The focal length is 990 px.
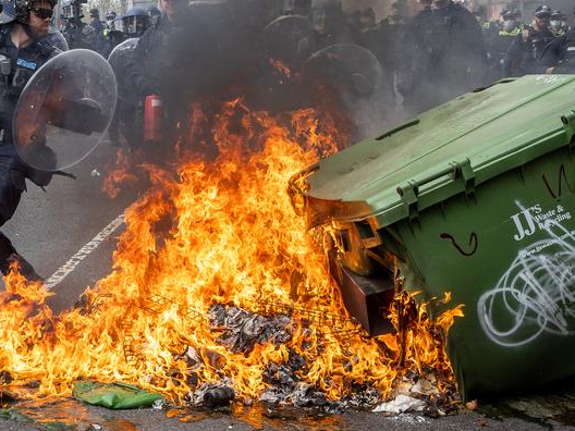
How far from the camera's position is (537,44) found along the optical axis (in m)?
11.7

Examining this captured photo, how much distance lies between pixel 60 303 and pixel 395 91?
495 cm

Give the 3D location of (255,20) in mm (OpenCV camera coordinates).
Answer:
(-282, -1714, 8698)

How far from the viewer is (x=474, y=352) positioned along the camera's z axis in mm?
4201

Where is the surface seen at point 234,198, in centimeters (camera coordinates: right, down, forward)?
(-29, -9, 553)

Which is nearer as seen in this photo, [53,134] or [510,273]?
[510,273]

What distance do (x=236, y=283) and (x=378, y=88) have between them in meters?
3.85

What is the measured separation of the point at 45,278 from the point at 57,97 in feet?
5.70

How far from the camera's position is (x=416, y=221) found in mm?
4121

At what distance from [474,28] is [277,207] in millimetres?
4849

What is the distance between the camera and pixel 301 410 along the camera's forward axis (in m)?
4.31

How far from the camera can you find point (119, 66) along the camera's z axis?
9897 mm

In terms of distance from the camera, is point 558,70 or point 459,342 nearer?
point 459,342

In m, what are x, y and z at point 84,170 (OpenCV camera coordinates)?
(-2.43, -0.54, 11.84)

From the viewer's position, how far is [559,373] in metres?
4.40

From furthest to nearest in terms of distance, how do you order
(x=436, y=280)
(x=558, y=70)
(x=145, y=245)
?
(x=558, y=70) → (x=145, y=245) → (x=436, y=280)

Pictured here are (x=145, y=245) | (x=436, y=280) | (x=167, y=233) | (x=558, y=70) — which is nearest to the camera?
(x=436, y=280)

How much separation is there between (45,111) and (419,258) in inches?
98.4

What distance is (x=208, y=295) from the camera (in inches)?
200

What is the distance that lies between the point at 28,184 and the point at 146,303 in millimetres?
6099

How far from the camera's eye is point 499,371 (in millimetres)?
4267

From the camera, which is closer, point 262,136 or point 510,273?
point 510,273

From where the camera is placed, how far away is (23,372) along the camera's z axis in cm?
459
